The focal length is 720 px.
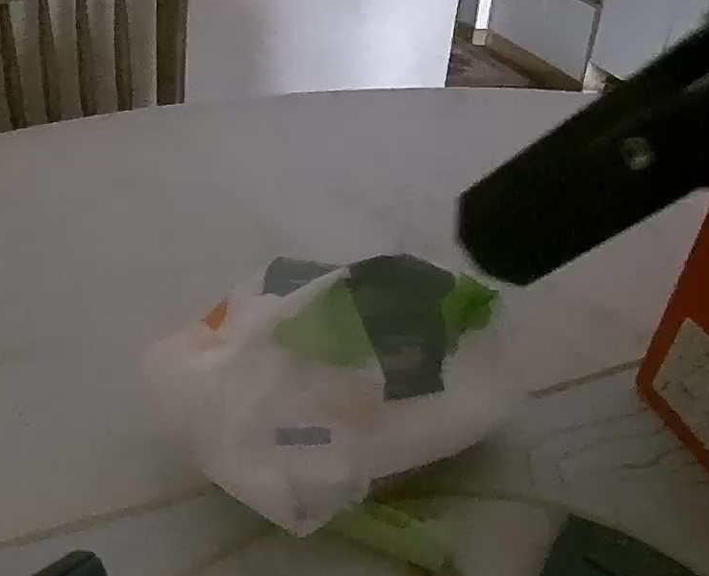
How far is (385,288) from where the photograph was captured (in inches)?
8.58

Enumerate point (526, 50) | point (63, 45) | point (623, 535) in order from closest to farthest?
point (623, 535) < point (63, 45) < point (526, 50)

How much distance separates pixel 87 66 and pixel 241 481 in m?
0.973

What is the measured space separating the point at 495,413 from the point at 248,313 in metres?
0.094

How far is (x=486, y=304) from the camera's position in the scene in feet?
0.805

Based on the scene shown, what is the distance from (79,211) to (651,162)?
1.130 feet

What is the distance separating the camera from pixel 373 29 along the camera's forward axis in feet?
4.401

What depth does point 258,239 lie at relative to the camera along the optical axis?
356 mm

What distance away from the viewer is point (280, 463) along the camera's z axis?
0.197 m

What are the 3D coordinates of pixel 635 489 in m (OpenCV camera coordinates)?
(0.105, 0.072, 0.247)

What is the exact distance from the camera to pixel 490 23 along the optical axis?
10.062 ft

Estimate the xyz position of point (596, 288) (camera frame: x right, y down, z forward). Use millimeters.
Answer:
(121, -2, 350)

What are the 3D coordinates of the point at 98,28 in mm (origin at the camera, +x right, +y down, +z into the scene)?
(-378, -403, 996)

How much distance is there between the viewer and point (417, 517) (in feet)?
0.756

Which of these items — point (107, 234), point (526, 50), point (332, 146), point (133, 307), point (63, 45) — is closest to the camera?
point (133, 307)

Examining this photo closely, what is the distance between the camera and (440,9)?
136.9 cm

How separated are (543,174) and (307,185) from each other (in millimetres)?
326

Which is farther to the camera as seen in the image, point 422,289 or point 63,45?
point 63,45

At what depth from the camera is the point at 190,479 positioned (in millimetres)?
237

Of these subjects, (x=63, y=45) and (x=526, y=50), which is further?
(x=526, y=50)

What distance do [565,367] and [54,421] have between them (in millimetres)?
209

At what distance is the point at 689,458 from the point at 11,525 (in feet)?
0.839

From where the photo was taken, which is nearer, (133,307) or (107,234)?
(133,307)
